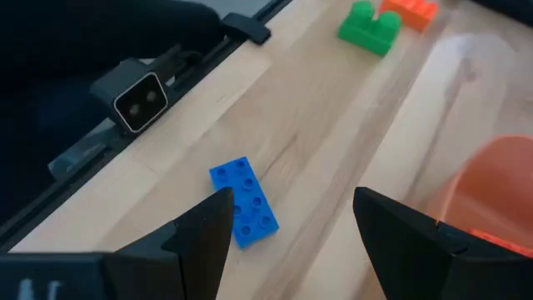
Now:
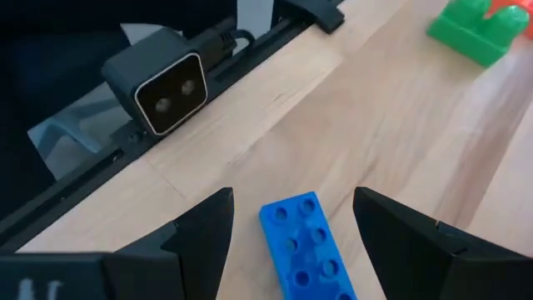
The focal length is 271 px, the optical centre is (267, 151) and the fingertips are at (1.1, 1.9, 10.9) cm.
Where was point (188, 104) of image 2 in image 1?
[154, 108]
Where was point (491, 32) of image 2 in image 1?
[379, 31]
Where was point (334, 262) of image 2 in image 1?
[258, 198]
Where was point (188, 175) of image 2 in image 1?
[159, 158]
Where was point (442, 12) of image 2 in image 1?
[344, 21]
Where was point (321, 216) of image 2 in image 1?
[249, 171]
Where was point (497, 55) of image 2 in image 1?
[387, 47]
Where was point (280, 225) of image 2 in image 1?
[221, 179]
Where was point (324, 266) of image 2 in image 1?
[251, 201]
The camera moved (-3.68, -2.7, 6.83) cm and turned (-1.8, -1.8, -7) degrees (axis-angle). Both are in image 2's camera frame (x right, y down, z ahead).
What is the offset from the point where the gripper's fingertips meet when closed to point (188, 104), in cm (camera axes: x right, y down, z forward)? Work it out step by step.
In image 1: (154, 108)
Lens distortion: small, but the parallax is too slight for a reliable depth
Depth ~ 16.5 cm
Right of the camera = (x - centre x) * depth / focal length = (188 - 267) * 16.5 / 271 = -4.8 cm
Down from the camera = (y - centre y) * depth / focal length = (104 - 151) * 16.5 / 271 = -2.9 cm
From the fingertips = (right, down, depth) - fingertips = (-4.8, -2.9, 16.5) - (1.1, 1.9, 10.9) = (-5.9, -4.8, 5.6) cm
If I closed now, would that point be between the fingertips? no
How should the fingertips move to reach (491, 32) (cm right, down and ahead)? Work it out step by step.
In image 1: (379, 31)
Lens distortion: small
Corrected for the turn = (379, 31) rotated by (1.8, 1.8, 7) degrees = (406, 34)
Parallax in x = 406 - 491 = -85 px
Pixels from centre = 406 - 267 = 139 px
Depth = (focal length * move right - pixels from centre * move ahead) / parallax = (271 * (-3.68) - 139 * 6.83) / (-85) = (-997.28 - 949.37) / (-85) = -1946.65 / (-85) = 22.9 cm
Right of the camera ~ 19.2 cm
Down from the camera ~ -10.3 cm
From the fingertips = (right, down, depth) - fingertips = (19.2, -10.3, 22.9) - (1.1, 1.9, 10.9) = (18.1, -12.2, 12.0) cm
If I closed now, would that point be between the fingertips? no
